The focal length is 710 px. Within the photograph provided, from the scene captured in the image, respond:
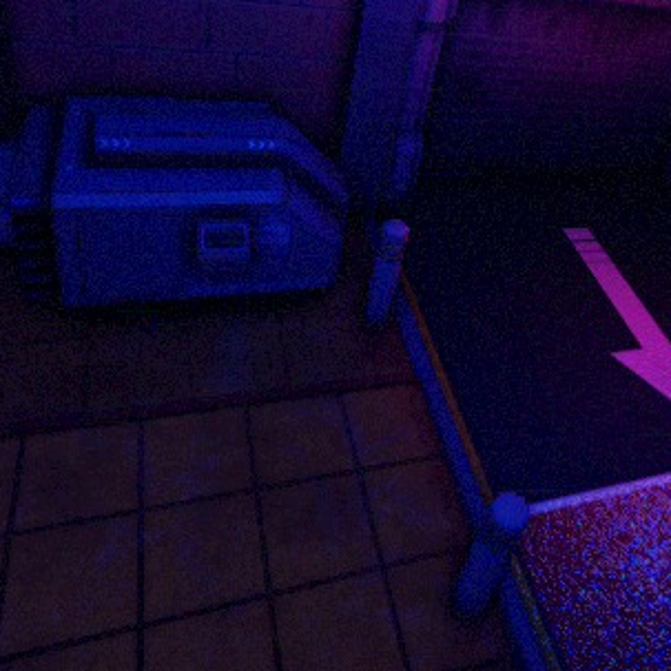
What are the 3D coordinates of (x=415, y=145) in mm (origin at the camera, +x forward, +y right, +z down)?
(7457, 864, -2084)

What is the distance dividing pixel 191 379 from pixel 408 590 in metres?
2.21

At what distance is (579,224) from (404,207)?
7.08ft

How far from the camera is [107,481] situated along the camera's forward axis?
5239mm

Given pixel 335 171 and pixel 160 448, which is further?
pixel 335 171

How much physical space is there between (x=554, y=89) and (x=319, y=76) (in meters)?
3.05

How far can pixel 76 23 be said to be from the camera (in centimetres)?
580

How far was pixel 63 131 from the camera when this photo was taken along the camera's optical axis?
5.62m

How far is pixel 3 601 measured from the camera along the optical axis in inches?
186

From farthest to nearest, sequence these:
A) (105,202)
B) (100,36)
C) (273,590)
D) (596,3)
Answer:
(596,3) > (100,36) > (105,202) > (273,590)

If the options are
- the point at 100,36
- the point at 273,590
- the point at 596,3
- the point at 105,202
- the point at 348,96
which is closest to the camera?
the point at 273,590

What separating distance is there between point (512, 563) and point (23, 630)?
2947 mm

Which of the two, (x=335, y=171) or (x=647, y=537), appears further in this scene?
(x=335, y=171)

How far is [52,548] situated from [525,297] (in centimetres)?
445

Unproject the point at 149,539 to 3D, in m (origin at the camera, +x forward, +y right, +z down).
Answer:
(5.01, -1.06, 1.16)

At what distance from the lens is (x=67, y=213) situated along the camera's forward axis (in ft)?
17.0

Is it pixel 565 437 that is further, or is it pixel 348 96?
pixel 348 96

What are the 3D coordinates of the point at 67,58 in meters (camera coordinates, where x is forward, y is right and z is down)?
(6.02, -2.16, -2.32)

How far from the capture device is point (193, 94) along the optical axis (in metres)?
6.44

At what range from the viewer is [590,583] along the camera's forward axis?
17.1 feet

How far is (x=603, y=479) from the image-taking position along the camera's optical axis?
5.77 m

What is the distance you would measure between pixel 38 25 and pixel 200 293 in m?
2.47

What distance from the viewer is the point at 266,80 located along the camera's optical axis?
6443 millimetres
